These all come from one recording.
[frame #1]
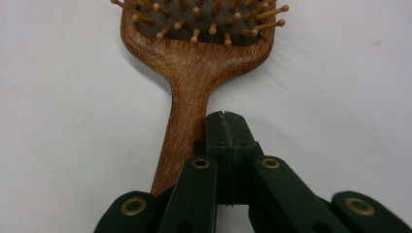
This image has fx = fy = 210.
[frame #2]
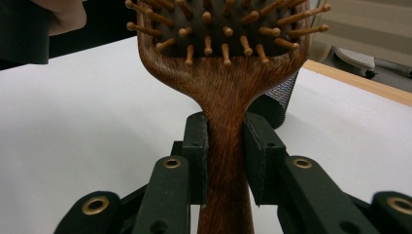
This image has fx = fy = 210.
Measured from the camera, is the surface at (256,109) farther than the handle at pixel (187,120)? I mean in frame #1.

yes

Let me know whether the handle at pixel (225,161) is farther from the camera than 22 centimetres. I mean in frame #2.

no

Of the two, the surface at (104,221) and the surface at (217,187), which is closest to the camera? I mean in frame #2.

the surface at (104,221)

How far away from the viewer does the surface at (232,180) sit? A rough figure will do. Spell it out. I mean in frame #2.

nine centimetres

